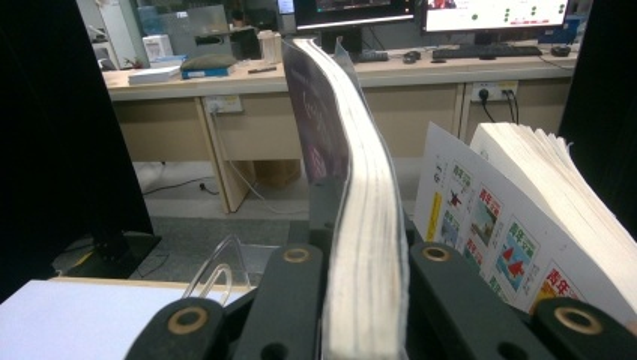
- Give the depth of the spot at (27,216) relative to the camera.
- About 127 centimeters
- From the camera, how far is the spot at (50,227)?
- About 137 centimeters
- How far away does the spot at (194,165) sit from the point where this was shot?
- About 240 centimeters
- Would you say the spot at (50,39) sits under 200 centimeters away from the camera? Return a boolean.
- True
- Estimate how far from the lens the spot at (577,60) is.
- About 101 centimeters
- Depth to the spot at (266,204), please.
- About 186 centimeters
